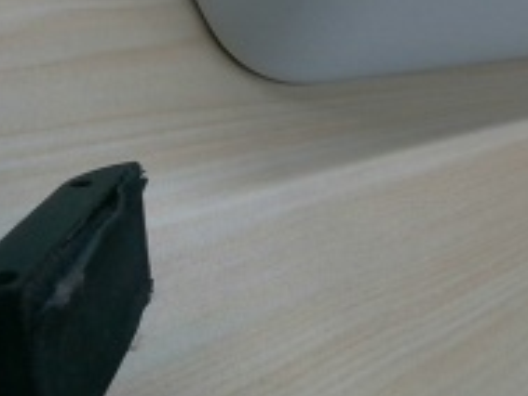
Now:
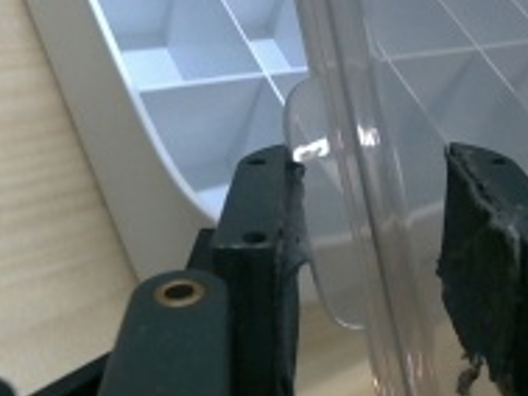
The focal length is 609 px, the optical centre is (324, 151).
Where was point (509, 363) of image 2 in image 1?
on the gripper
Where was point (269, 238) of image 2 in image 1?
on the gripper
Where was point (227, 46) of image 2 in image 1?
out of view
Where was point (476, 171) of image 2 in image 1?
on the gripper
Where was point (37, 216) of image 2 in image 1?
out of view
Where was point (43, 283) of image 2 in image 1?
[114, 14]
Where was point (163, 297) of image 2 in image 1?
on the gripper
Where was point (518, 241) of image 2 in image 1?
on the gripper
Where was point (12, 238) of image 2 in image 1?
out of view
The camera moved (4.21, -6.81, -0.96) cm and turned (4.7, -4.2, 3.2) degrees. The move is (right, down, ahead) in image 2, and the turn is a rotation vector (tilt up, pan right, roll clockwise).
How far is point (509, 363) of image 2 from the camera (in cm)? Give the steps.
Same point in image 1: it moves with the camera, so can't triangulate
Depth: about 7.8 cm
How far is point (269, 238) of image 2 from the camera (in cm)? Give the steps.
Same point in image 1: it moves with the camera, so can't triangulate
Depth: about 7.6 cm
